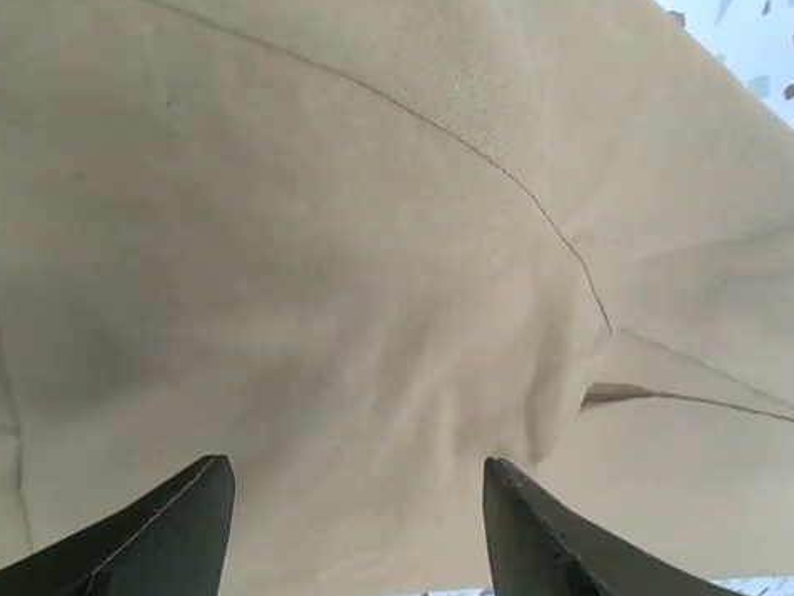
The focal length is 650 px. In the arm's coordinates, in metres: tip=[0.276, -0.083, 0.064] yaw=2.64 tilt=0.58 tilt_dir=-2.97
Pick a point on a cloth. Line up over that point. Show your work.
Cloth: pixel (364, 226)
Spot straight below the gripper: (269, 356)
Offset right in the image: about 0.031 m
Offset up in the image: about 0.037 m
Image right, in the arm's axes = (cos(yaw), sin(yaw)) = (cos(2.64), sin(2.64)) = (-0.877, 0.481)
Image up, in the arm's axes = (-sin(yaw), cos(yaw)) = (-0.481, -0.877)
Move = offset right * image right + offset up * image up = 0.031 * (-0.877, 0.481) + 0.037 * (-0.481, -0.877) = (-0.045, -0.018) m
Target = tip + move = (0.276, -0.083) + (-0.045, -0.018) = (0.231, -0.101) m
Distance to move = sqrt((-0.045)^2 + (-0.018)^2) = 0.048 m
Lined up before the move (within 0.02 m)? 0.048 >= 0.02, so no
